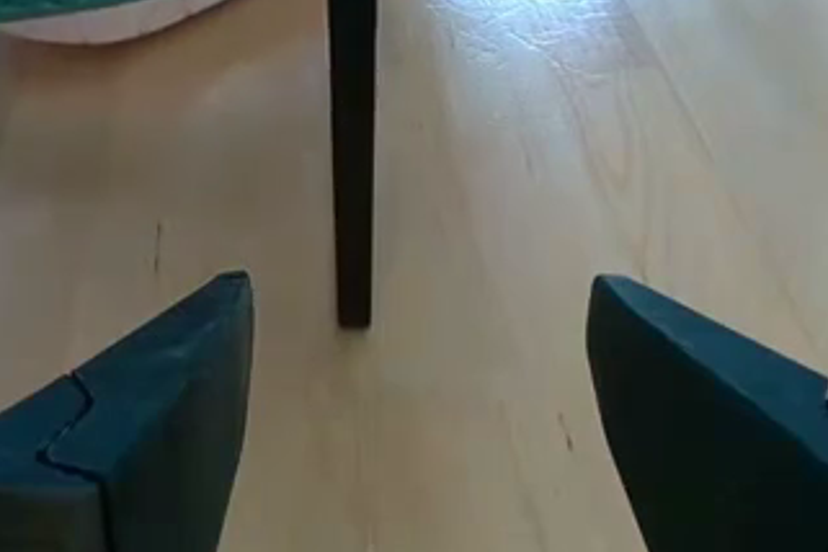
Give the distance from the end effector fingertips to the black leg at (349, 34). Use mm. -> 98 mm away.
